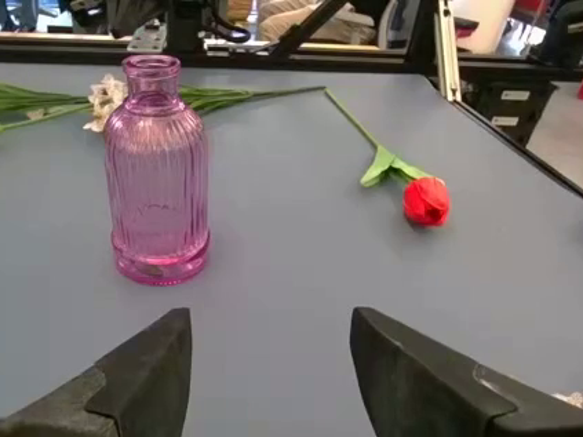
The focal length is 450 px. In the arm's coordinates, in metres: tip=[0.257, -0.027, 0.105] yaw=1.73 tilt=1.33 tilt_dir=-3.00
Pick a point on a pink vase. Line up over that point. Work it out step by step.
Pink vase: at (153, 174)
Where the gripper would land: below the image
Error right in the image ≈ -0.050 m
Error up in the image ≈ 0.149 m
Image right, in the arm's axes = (cos(yaw), sin(yaw)) = (cos(1.73), sin(1.73)) = (-0.159, 0.987)
Image up, in the arm's axes = (-sin(yaw), cos(yaw)) = (-0.987, -0.159)
Move = error right × image right + error up × image up = -0.050 × (-0.159, 0.987) + 0.149 × (-0.987, -0.159) = (-0.139, -0.073) m
Target = tip + move = (0.257, -0.027) + (-0.139, -0.073) = (0.118, -0.100) m
Distance to move = √((-0.139)² + (-0.073)²) = 0.157 m
Lined up before the move (within 0.02 m)? 0.157 ≥ 0.02, so no
